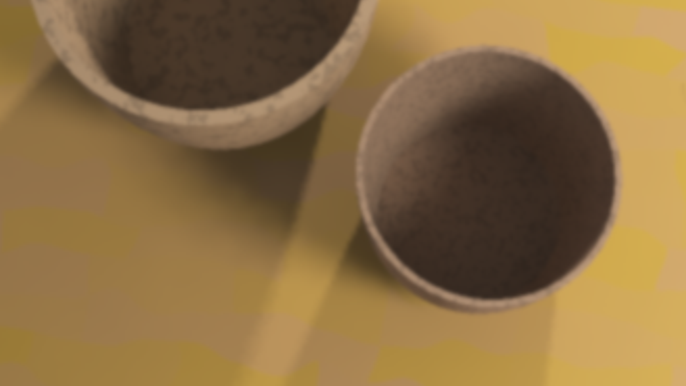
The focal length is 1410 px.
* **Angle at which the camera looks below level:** 79 degrees
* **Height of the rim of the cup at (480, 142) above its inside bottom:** 3 inches
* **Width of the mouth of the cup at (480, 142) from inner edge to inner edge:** 3 inches
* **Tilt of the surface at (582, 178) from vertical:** 6 degrees
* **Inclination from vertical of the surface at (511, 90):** 5 degrees
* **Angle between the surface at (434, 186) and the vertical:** 90 degrees
